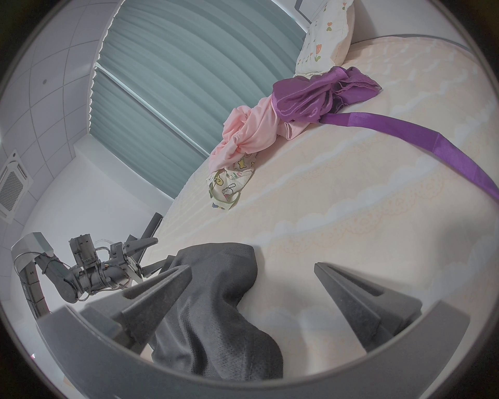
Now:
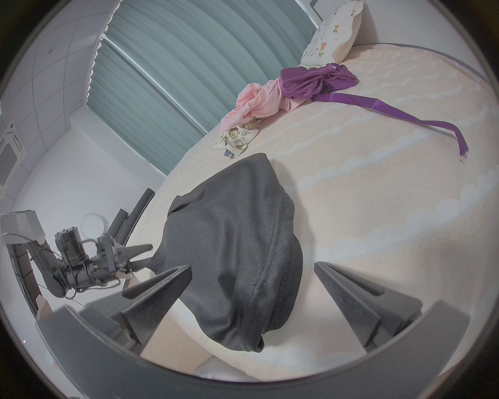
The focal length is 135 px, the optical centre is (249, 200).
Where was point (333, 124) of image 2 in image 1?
[366, 180]
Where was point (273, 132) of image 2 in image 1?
[270, 176]
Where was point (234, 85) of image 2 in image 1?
[229, 103]
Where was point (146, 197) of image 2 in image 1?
[154, 222]
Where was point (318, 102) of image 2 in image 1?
[330, 126]
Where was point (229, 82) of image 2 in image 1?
[225, 101]
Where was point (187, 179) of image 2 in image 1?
[184, 219]
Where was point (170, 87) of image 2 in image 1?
[167, 112]
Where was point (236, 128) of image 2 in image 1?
[224, 170]
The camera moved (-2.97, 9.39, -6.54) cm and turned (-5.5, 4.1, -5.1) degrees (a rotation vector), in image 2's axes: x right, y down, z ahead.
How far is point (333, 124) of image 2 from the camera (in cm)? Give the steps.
Match in image 1: (366, 180)
Lens distortion: too large to triangulate
Depth by eye ≈ 16.2 cm
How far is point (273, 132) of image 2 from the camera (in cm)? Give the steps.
Match in image 1: (270, 176)
Lens distortion: too large to triangulate
Depth by eye ≈ 27.3 cm
